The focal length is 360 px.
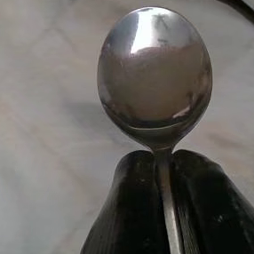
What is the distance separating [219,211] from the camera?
0.068 m

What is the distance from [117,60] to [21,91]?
66.0 centimetres

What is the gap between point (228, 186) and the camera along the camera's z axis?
0.075 meters

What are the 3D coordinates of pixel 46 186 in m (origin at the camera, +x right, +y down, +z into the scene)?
(-0.152, 0.113, 0.684)

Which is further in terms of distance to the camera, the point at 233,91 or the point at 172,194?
the point at 233,91

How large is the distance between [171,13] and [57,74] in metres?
0.653

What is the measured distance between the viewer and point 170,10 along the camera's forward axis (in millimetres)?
111

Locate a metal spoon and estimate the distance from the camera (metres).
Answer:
(155, 75), 0.106 metres

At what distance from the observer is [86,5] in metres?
0.795

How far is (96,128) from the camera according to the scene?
70.5 cm

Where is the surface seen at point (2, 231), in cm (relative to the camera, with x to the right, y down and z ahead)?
(-23.0, 19.3, 66.9)

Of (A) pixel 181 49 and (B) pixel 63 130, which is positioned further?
(B) pixel 63 130

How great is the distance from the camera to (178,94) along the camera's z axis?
10.5 centimetres

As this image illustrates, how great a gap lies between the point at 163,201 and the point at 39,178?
25.02 inches

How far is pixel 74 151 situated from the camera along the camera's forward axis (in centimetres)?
69.7

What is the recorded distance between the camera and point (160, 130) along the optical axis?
105 mm
